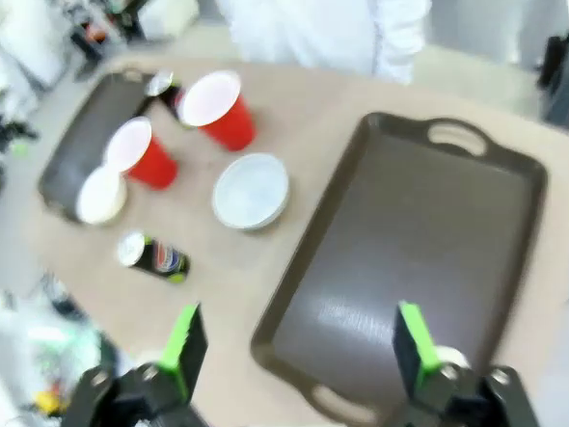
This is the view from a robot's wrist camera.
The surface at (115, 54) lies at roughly 2.688m from the camera.
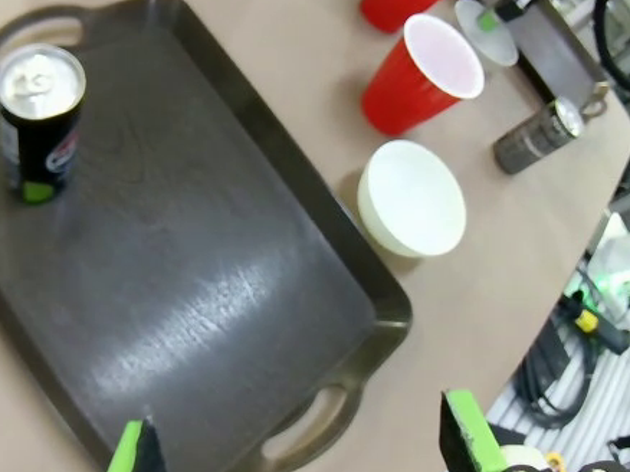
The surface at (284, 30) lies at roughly 0.554m from the camera.
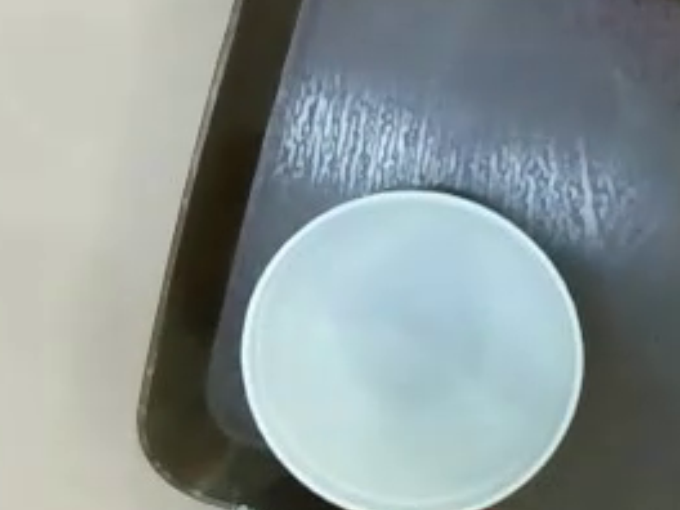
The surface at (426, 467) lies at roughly 0.333m from the camera.
